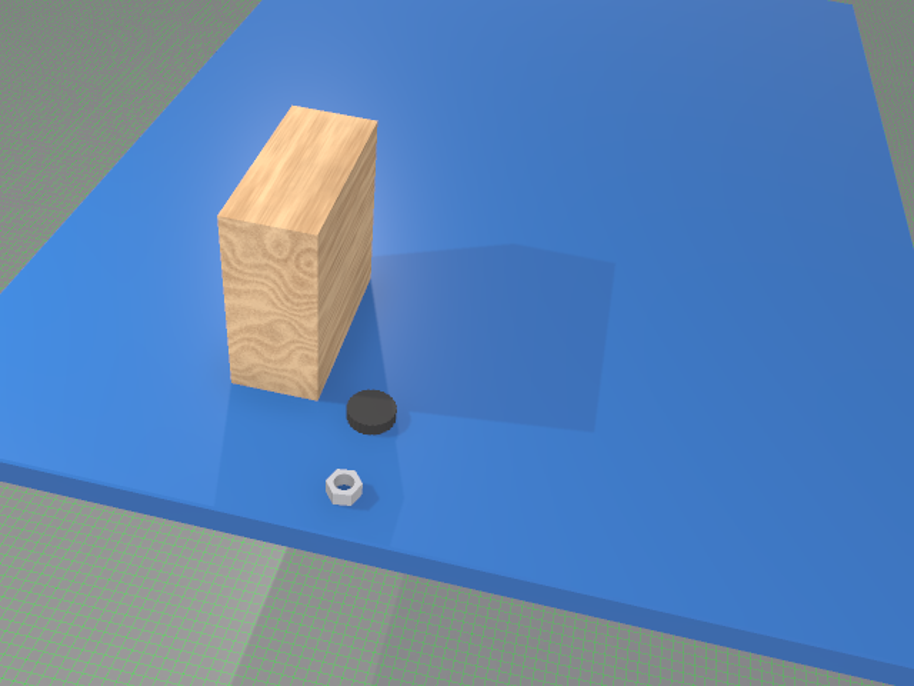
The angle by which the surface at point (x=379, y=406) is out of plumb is 90°.
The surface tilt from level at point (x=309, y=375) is 90°.
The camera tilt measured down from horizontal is 42°.
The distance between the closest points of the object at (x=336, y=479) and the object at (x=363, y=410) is 5.3cm.
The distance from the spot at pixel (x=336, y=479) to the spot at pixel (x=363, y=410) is 7.8cm.
